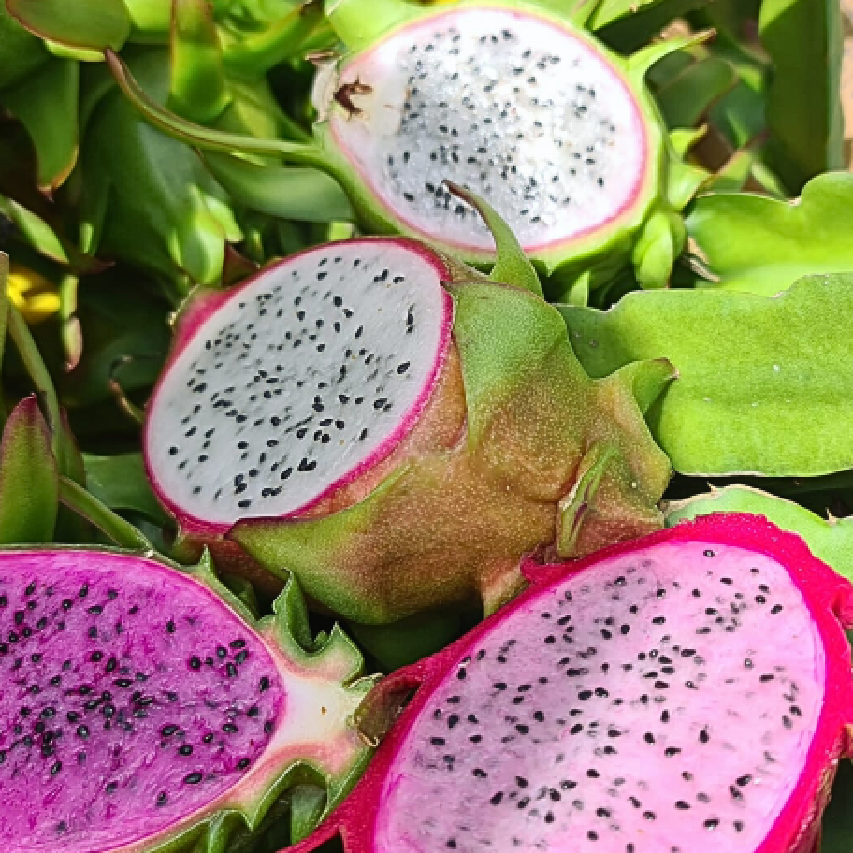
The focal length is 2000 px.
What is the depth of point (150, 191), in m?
0.43
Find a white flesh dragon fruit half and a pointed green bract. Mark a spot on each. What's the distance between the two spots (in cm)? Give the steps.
White flesh dragon fruit half: at (393, 433), depth ≈ 36.6 cm
Pointed green bract: at (27, 479), depth ≈ 37.6 cm
Difference across the image ≈ 6.9 cm
Depth difference = 37.6 - 36.6 = 1.0 cm
Distance = sqrt(difference across the image^2 + depth difference^2) = sqrt(6.9^2 + 1.0^2) = 7.0 cm
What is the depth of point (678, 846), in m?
0.33
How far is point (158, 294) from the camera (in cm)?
47.0
